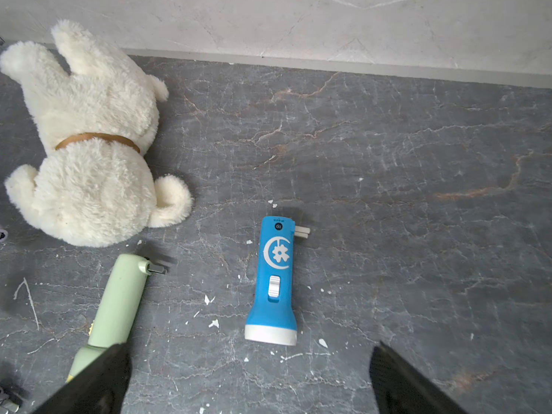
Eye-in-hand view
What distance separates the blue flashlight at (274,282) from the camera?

About 0.233 m from the camera.

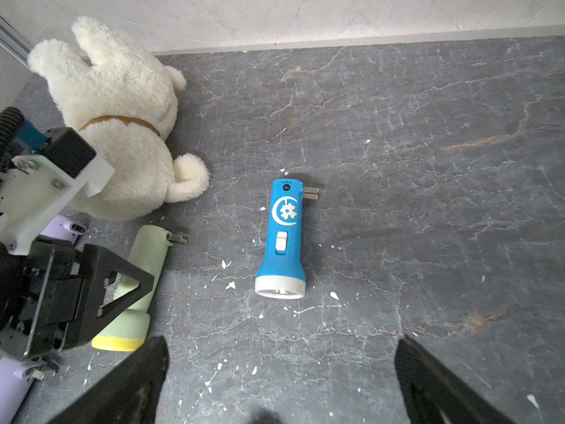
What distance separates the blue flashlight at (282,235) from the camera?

About 0.231 m from the camera.

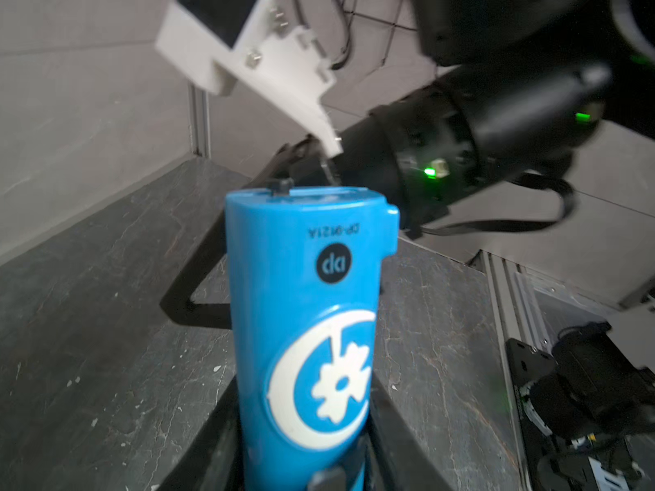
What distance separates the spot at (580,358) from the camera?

About 0.324 m from the camera.

